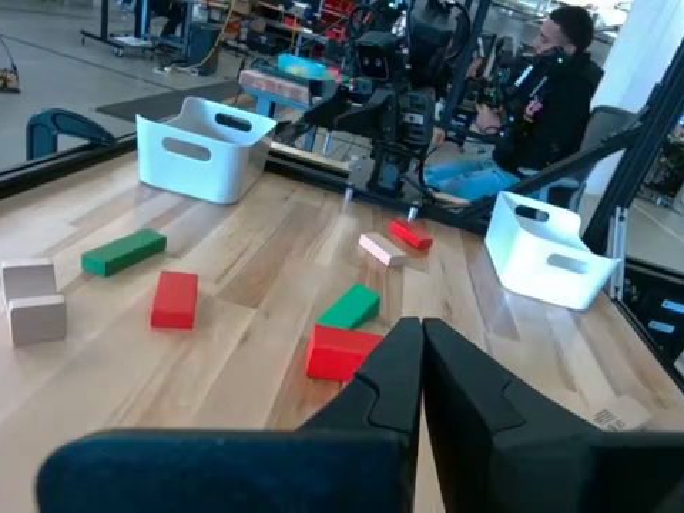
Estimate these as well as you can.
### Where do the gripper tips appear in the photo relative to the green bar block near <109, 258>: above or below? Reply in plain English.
The gripper tips appear below the green bar block near <109, 258> in the photo.

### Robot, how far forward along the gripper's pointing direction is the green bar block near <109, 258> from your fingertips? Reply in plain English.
Only counting the approach direction, the green bar block near <109, 258> is forward of the fingertip plane by 27.2 cm.

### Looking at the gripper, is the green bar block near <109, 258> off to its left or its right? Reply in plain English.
In this image, the green bar block near <109, 258> sits on the gripper's left.

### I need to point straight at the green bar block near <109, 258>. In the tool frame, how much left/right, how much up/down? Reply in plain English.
To line the gripper up with the green bar block near <109, 258> in its own frame, it should move 24.8 cm left and 7.6 cm down.

